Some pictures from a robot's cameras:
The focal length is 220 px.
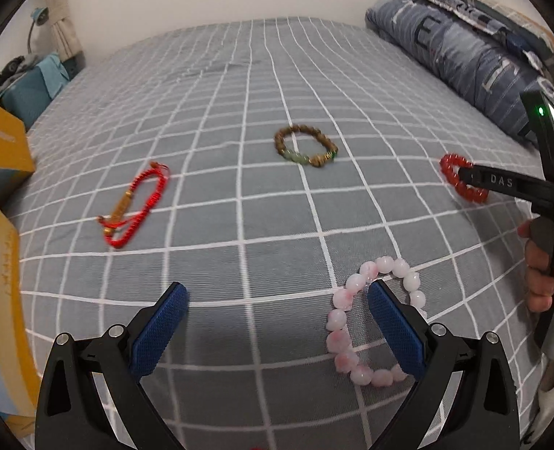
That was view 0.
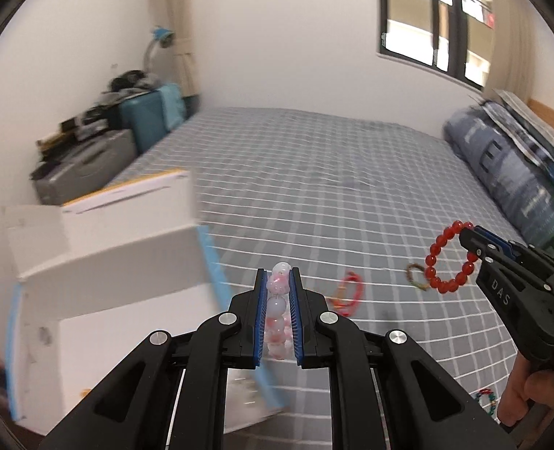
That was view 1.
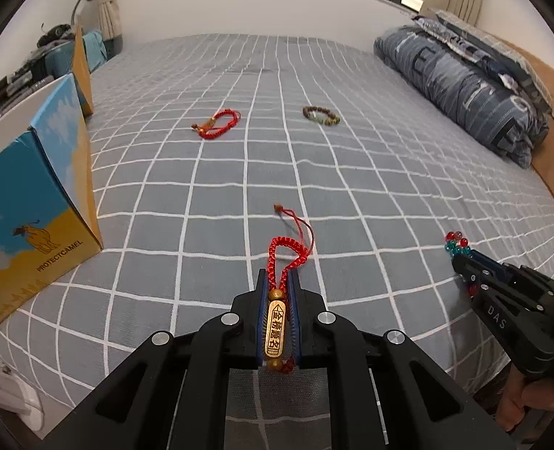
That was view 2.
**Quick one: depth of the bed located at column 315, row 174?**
0.217 m

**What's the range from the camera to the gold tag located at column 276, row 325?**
0.094 m

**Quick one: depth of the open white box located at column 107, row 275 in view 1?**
0.242 m

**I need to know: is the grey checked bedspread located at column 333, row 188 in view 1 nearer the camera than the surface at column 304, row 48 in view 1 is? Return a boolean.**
true

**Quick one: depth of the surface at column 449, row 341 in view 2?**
0.115 m

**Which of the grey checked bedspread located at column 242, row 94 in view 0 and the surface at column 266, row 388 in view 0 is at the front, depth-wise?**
the surface at column 266, row 388 in view 0

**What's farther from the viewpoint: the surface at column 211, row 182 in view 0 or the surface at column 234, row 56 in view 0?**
the surface at column 234, row 56 in view 0

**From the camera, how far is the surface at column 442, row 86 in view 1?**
0.766 m

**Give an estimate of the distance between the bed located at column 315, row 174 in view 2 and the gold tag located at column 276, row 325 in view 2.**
0.160 m

